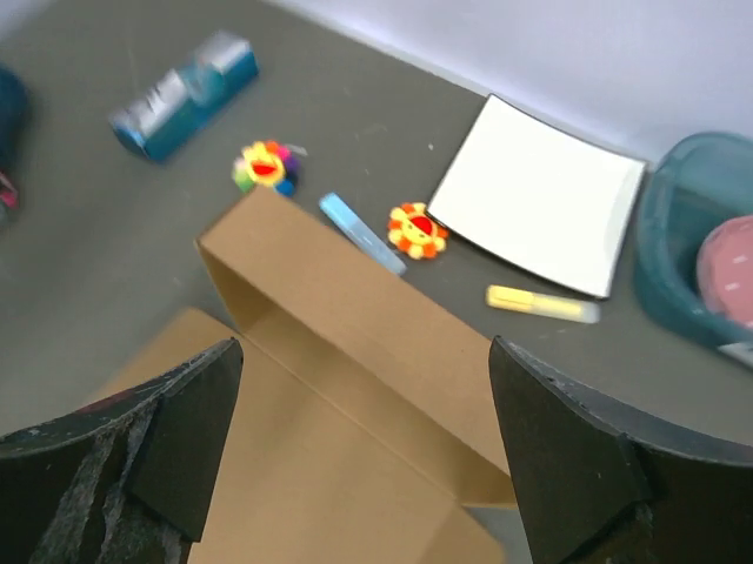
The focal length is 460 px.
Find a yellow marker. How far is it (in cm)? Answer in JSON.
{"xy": [502, 299], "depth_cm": 47.6}
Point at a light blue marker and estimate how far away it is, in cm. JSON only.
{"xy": [333, 206], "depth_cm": 50.2}
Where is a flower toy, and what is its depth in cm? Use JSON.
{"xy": [414, 234], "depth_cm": 49.4}
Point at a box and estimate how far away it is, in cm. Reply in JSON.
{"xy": [361, 445], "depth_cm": 41.8}
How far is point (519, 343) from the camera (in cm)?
47.3
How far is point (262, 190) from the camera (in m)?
0.310
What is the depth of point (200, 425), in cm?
11.2
